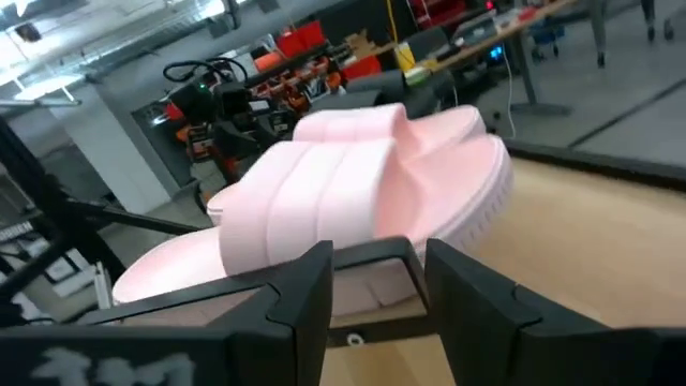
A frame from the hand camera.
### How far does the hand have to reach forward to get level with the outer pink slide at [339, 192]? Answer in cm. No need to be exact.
Around 4cm.

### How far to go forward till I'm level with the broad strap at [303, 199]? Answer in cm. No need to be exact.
Around 5cm.

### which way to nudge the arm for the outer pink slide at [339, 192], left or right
Left.

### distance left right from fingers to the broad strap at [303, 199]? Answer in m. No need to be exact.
0.03m left.

